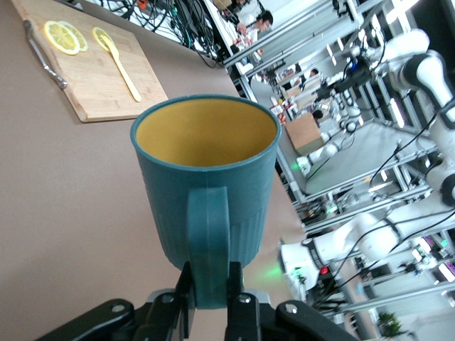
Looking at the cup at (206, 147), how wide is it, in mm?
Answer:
67 mm
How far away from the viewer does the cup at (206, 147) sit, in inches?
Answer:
7.6 in
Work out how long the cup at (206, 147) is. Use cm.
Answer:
11.1 cm
